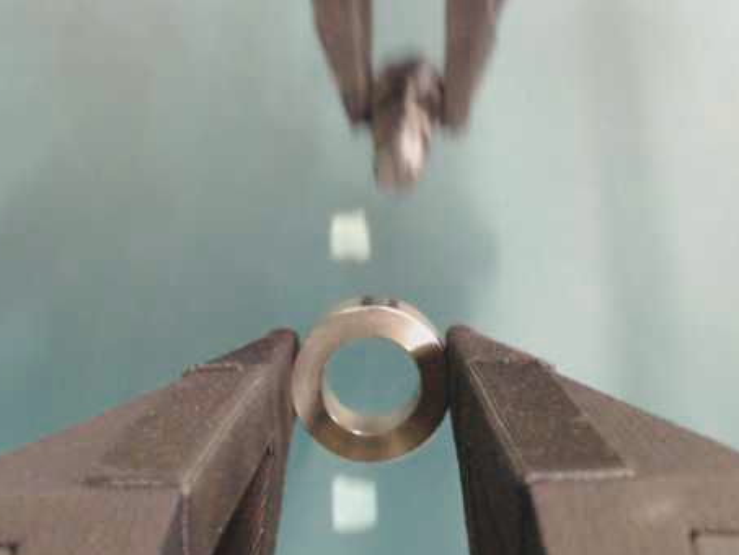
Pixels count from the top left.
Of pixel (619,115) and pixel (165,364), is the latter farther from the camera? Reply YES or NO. NO
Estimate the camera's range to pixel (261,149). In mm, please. about 302 mm
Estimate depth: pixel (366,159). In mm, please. about 301 mm
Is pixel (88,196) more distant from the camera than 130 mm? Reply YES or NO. YES
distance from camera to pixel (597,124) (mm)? about 310 mm
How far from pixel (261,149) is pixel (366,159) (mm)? about 30 mm
